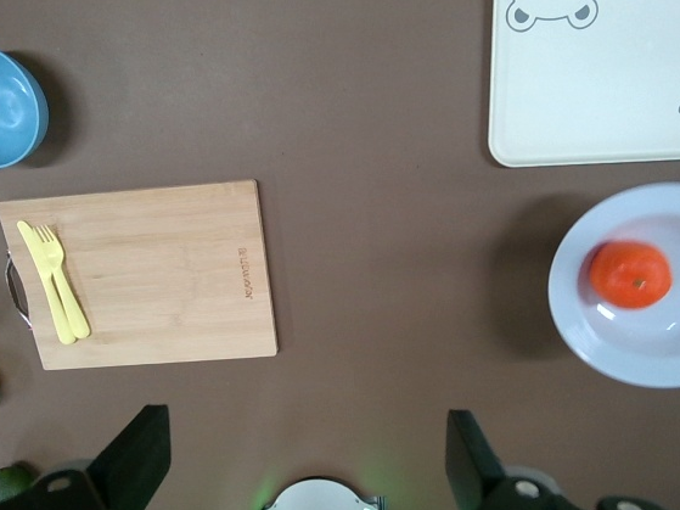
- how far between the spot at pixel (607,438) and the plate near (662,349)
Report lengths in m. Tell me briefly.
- The distance of the spot at pixel (607,438) from the plate near (662,349) is about 0.158 m.
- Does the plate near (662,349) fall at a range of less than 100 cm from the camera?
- yes
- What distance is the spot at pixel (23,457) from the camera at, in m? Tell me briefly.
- From where the picture was taken, the spot at pixel (23,457) is about 0.707 m away.
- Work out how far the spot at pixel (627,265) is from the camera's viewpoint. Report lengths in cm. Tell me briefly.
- The z-distance from the camera to the spot at pixel (627,265) is 56.5 cm.
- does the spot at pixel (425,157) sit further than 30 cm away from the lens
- yes
